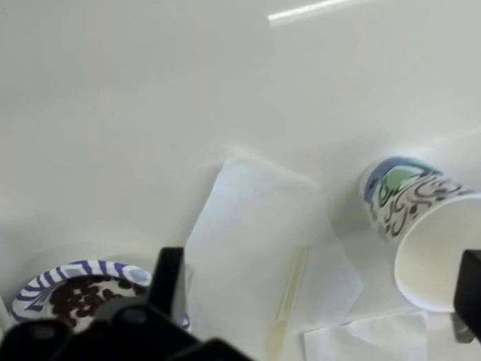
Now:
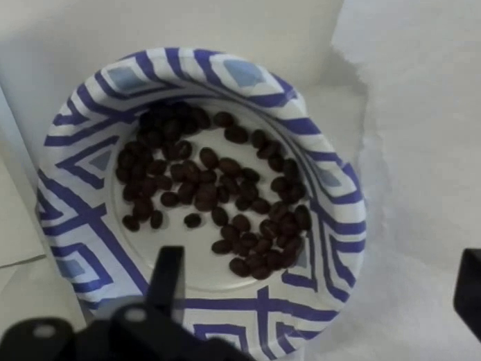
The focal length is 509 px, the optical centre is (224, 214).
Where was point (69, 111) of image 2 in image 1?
[38, 286]
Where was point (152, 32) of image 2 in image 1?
[79, 234]
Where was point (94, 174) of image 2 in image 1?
[38, 305]
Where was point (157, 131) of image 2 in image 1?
[79, 281]
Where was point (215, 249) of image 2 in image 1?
hidden
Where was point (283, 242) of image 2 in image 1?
hidden
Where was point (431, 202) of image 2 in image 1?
[219, 315]
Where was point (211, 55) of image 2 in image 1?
[122, 267]
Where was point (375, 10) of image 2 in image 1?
[197, 238]
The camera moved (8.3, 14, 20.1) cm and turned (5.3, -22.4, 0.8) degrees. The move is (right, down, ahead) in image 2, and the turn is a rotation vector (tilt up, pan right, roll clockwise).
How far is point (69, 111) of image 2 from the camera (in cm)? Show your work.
In image 1: (38, 286)
Lens distortion: small
Without the rotation = (38, 286) rotated by (-5.3, 22.4, -0.8) degrees = (245, 331)
Disparity in y = 331 - 111 = 220 px
Pixels from centre = 331 - 214 = 117 px
Depth = (focal length × move down - pixels from centre × move ahead) / disparity = (509 × 14 - 117 × 20.1) / 220 = (7126 - 2351.7) / 220 = 4774.3 / 220 = 21.7 cm
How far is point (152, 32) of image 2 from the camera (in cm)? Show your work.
In image 1: (79, 234)
Lens distortion: small
Without the rotation = (79, 234) rotated by (-5.3, 22.4, -0.8) degrees = (282, 281)
Disparity in y = 281 - 32 = 249 px
Pixels from centre = 281 - 214 = 67 px
Depth = (focal length × move down - pixels from centre × move ahead) / disparity = (509 × 14 - 67 × 20.1) / 249 = (7126 - 1346.7) / 249 = 5779.3 / 249 = 23.2 cm
